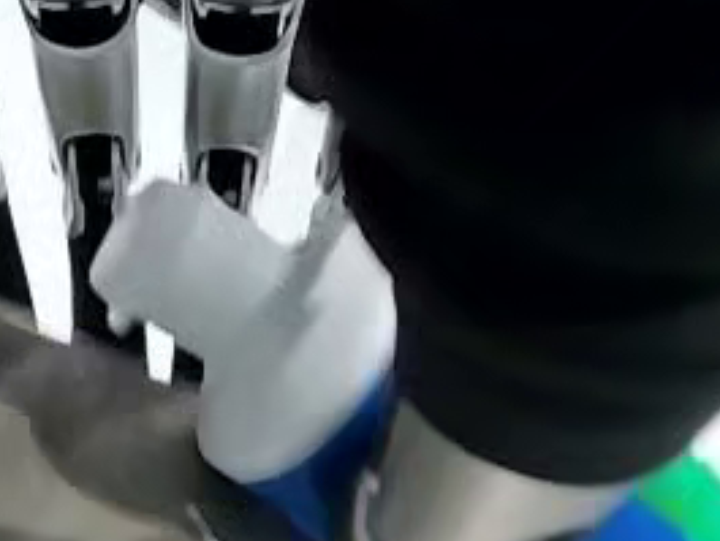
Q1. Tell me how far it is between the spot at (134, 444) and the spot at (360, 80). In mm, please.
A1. 91 millimeters

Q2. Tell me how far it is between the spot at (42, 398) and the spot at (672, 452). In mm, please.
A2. 89 millimeters

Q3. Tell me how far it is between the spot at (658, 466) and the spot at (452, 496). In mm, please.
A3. 23 millimeters

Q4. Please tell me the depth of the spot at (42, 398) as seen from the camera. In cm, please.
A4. 13.0 centimeters

